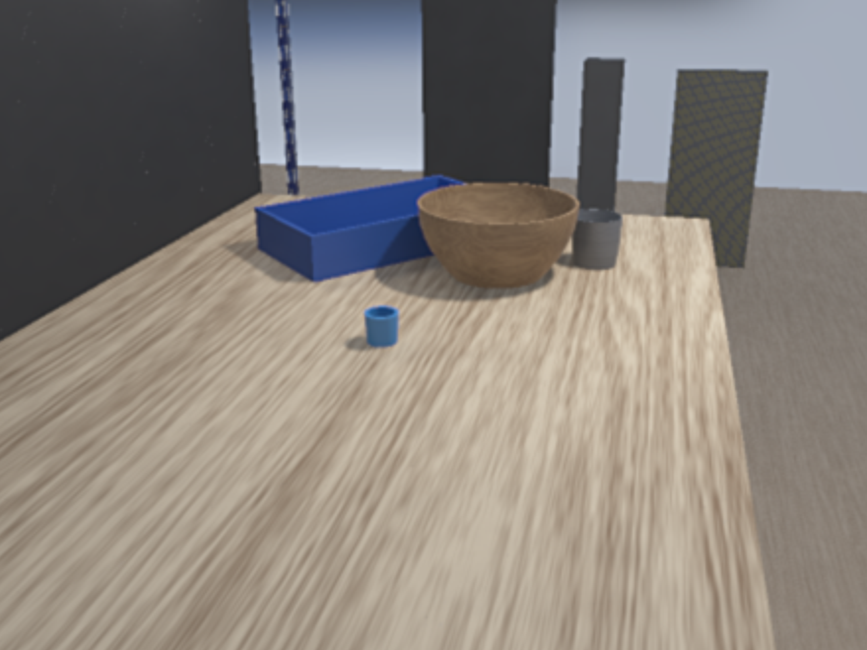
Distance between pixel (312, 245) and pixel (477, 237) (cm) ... 22.8 centimeters
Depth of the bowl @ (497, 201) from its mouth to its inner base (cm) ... 9.8 centimeters
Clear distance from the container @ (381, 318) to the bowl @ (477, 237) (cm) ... 15.3 centimeters
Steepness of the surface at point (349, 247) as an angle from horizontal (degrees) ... 90°
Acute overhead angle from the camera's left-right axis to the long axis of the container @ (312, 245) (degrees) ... 35°
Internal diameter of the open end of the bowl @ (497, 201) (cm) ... 20.8 centimeters
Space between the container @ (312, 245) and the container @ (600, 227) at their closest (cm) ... 13.0 centimeters
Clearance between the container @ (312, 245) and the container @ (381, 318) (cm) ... 19.9 centimeters
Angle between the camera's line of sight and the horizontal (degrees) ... 23°
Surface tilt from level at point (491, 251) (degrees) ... 72°
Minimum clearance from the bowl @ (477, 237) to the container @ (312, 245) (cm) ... 1.0 centimeters
